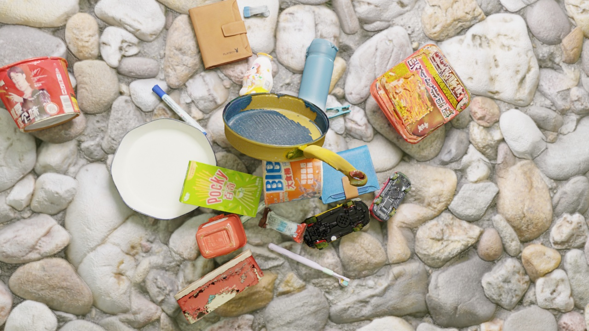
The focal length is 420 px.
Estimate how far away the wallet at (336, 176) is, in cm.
91.3
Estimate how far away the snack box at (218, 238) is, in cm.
84.5
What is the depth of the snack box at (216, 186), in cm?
84.6
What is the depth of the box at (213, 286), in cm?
83.9
